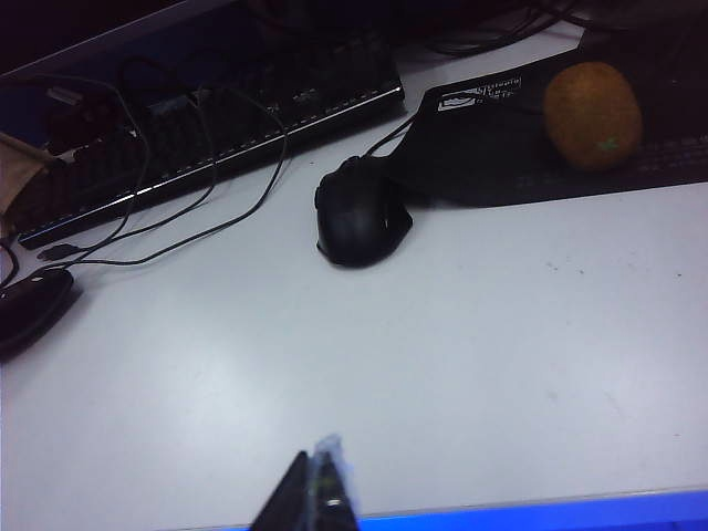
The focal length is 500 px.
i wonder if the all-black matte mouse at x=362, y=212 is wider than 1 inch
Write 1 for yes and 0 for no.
1
